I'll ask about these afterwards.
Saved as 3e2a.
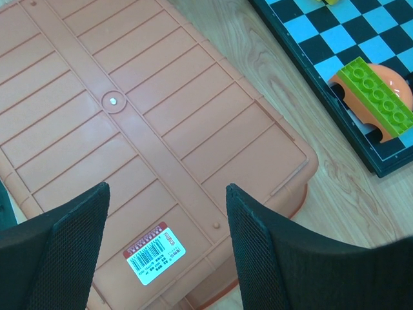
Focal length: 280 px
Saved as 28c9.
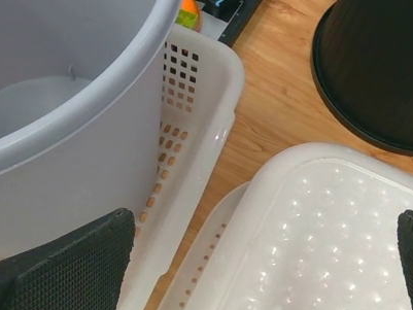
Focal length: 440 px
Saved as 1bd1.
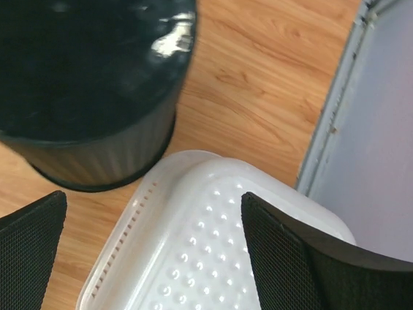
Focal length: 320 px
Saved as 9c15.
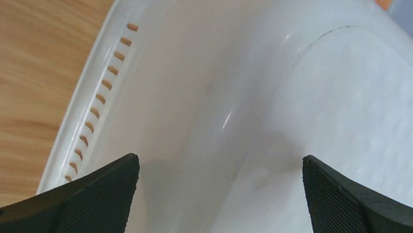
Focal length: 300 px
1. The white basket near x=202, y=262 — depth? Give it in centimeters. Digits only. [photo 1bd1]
31.9
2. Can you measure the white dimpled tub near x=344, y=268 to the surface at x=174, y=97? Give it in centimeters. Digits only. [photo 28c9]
25.8
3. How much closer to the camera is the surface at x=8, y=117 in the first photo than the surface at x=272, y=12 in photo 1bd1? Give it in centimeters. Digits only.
32.7
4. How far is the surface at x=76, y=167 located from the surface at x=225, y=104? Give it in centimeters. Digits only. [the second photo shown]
16.4
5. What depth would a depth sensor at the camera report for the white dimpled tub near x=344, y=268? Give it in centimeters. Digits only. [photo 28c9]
27.6
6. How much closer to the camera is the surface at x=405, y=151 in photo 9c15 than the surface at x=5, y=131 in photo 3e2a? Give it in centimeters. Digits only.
3.5
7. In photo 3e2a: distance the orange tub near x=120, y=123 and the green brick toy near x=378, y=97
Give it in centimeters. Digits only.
29.1
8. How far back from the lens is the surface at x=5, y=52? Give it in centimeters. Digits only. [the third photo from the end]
44.2
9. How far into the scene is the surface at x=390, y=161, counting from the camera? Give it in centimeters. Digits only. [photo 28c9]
46.9
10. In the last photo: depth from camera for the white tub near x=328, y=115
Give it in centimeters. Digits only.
14.2
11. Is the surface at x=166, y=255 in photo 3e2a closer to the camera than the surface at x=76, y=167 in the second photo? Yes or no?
Yes
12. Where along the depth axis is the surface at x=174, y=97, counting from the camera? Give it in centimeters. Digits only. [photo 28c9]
46.3
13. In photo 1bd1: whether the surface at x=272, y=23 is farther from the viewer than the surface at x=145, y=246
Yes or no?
Yes
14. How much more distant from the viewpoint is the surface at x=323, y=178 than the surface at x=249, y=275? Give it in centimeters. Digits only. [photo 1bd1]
25.1
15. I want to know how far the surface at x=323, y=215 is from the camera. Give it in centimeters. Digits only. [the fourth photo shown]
10.9
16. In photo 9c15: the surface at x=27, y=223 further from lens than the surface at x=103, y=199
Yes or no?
No
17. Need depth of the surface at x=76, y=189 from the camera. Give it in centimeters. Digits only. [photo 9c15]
9.9
